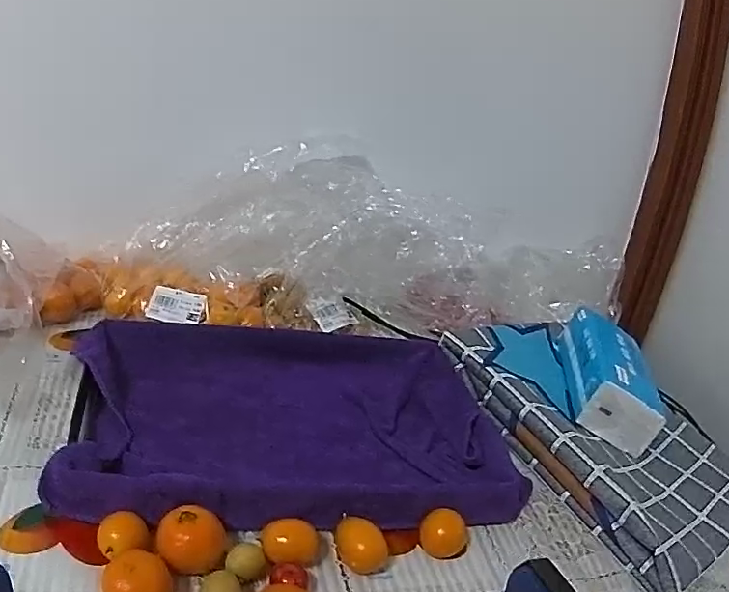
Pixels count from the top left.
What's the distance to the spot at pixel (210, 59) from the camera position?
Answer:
Approximately 23.2 inches.
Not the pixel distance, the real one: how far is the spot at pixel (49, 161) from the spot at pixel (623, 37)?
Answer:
Approximately 28.9 inches.
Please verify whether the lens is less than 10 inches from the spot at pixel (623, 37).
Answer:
No.
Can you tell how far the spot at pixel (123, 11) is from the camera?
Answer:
Approximately 21.2 inches.
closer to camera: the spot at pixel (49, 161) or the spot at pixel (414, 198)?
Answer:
The spot at pixel (49, 161).
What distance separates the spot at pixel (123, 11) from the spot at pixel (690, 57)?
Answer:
Approximately 28.4 inches.
